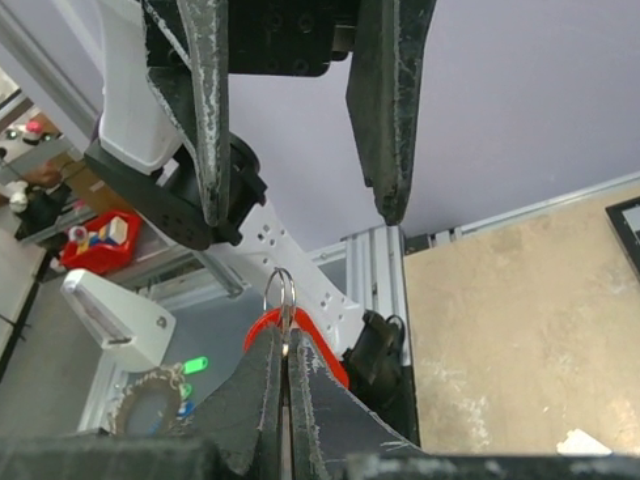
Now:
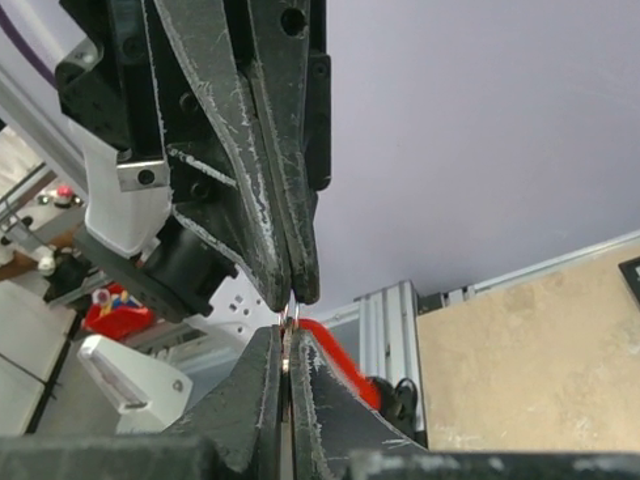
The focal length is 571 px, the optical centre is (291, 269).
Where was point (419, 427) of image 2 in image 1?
[406, 362]
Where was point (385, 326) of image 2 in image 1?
[372, 265]
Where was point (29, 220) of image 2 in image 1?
[3, 151]
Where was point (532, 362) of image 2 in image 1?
[517, 301]
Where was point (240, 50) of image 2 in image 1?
moved
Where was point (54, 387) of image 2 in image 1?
[23, 329]
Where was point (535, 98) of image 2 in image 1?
[537, 36]
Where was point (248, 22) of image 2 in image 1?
moved
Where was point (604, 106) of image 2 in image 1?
[603, 47]
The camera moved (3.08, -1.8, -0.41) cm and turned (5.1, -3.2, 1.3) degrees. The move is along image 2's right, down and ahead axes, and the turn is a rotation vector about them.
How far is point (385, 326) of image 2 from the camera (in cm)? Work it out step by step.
In image 1: (372, 265)
Lens distortion: small
Without the rotation = (372, 265) rotated by (-5.1, 3.2, -1.3) degrees = (406, 314)
Shift in x = 406 − 385 = 21 px
Pixels from centre = 406 − 291 = 115 px
Depth = (focal length × move right − pixels from centre × move ahead) ÷ shift = (571 × 3.08 − 115 × (-0.41)) ÷ 21 = (1758.68 − (-47.15)) ÷ 21 = 1805.83 ÷ 21 = 86.0 cm
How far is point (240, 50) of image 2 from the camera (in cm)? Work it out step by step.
In image 1: it moved, so can't triangulate
Depth by eye ≈ 16.5 cm
